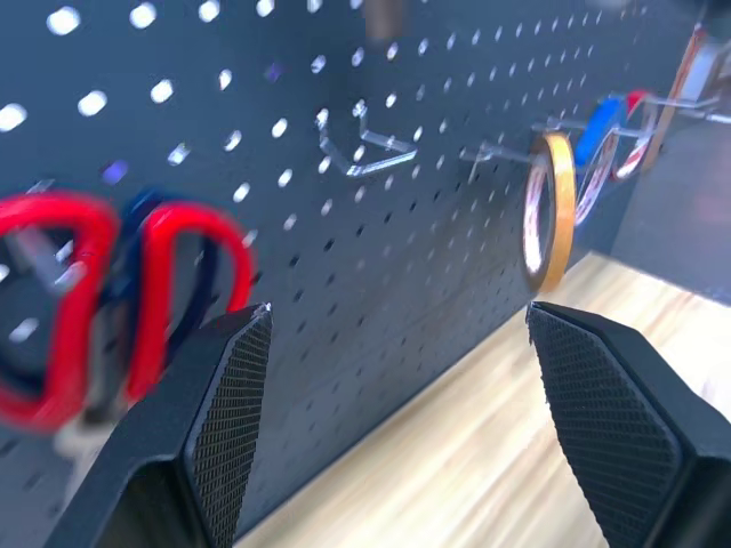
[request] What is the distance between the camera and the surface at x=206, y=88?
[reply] ~16.0 centimetres.
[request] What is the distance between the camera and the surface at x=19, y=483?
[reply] ~18.3 centimetres.
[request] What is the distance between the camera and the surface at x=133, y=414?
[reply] ~6.5 centimetres.
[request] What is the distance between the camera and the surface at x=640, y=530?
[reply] ~6.6 centimetres.
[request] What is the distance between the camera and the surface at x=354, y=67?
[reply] ~20.2 centimetres.
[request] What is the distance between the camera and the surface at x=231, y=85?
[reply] ~16.6 centimetres.
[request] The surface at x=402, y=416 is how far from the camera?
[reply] ~40.6 centimetres.
